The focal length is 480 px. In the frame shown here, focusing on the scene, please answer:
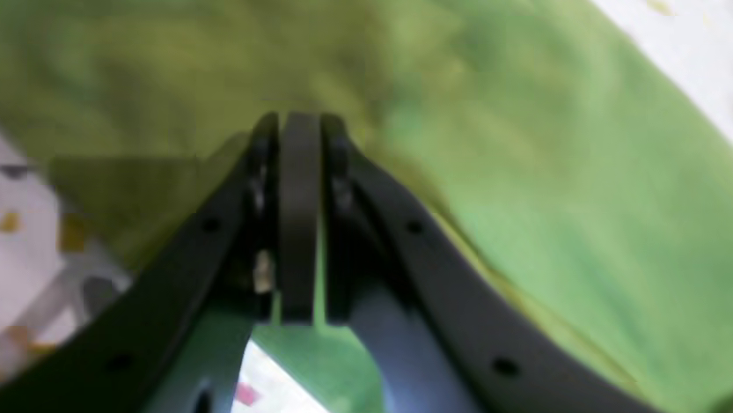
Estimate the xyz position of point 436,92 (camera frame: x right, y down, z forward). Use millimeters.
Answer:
(22, -37, 157)

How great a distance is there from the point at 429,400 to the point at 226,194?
0.05 m

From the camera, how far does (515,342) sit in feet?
0.21

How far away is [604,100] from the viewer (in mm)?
167

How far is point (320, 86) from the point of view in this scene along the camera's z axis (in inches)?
5.92

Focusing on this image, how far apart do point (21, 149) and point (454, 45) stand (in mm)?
140

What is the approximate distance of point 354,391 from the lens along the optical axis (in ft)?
0.56

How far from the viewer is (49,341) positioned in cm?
15.1

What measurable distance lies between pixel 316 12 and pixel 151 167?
70 mm

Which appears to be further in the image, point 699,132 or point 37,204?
point 699,132

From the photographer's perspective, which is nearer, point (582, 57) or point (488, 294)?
point (488, 294)

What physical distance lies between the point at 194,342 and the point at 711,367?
195mm

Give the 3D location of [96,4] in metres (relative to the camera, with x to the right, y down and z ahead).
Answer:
(-0.080, -0.060, 0.133)

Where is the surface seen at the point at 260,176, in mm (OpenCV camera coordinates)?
(-22, -6, 96)

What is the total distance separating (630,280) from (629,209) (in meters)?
0.03

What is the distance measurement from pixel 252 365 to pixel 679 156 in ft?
0.53

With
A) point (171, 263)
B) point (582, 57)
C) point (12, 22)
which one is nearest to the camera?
point (171, 263)

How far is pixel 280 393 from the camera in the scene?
168mm

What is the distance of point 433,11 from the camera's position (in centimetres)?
15.3

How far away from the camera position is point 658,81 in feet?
0.56

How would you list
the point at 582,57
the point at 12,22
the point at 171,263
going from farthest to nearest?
the point at 582,57
the point at 12,22
the point at 171,263

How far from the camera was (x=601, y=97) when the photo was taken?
6.54 inches
